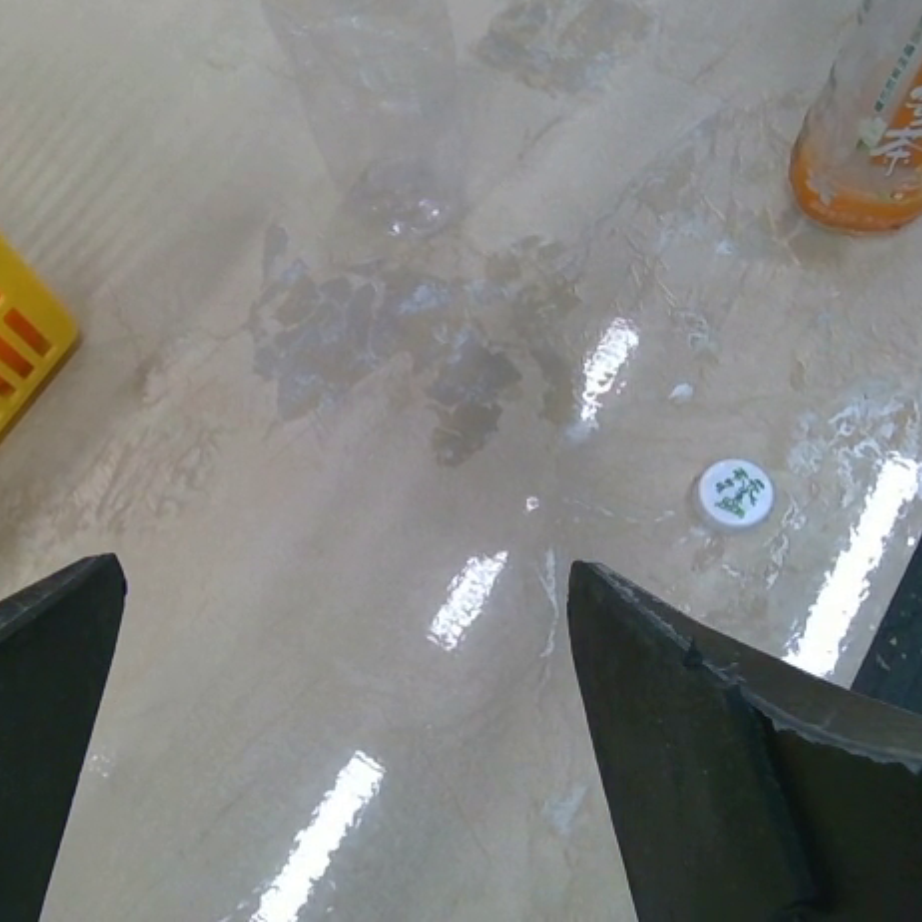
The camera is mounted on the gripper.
Which of the orange bottle near x=919, y=78 or the cap near x=737, y=491 does not have the other one to its left, from the camera's view?
a) the orange bottle b) the cap
b
A person stands in front of the camera, facing it. Which of their hands, right or left, is nearer to the cap near x=737, y=491?
a) left b) right
a
Which side of the photo is the orange bottle near x=919, y=78 on, left or right?
a) right b) left
a
